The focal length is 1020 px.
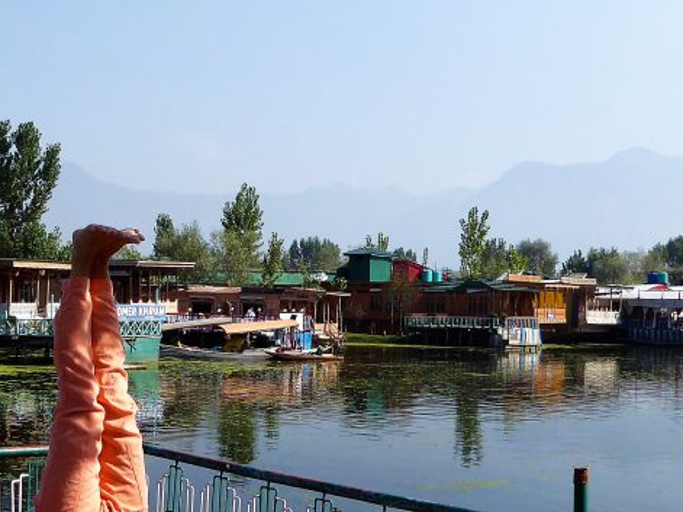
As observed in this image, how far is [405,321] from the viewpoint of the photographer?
74.0 metres

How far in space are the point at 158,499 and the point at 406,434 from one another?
19889 millimetres

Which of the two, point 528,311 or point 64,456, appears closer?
point 64,456

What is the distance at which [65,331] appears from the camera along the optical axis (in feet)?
13.8

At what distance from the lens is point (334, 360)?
174 ft

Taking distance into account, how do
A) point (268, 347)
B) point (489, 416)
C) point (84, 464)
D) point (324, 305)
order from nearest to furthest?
point (84, 464) < point (489, 416) < point (268, 347) < point (324, 305)

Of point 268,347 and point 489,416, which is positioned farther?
point 268,347

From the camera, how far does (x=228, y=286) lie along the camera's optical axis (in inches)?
2789

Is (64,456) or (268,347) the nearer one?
(64,456)

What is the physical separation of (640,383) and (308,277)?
3717 cm

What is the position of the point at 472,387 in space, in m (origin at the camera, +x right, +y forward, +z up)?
(5.19, 40.65, -5.30)

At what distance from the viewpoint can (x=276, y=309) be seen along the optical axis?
64.3 metres

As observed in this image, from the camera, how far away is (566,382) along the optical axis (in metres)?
45.0

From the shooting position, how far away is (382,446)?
2504cm

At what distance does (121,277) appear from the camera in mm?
48492

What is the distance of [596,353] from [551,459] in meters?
43.2

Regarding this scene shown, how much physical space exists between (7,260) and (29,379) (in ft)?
29.2

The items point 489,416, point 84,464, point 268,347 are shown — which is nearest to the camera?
point 84,464

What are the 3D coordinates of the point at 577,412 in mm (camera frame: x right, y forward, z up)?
(7839, 33934, -5233)

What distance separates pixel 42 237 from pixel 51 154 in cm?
529

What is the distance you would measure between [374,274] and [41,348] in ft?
121

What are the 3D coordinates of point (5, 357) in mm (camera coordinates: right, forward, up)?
(-14491, 43084, -4385)

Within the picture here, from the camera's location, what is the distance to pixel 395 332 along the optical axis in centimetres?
7534
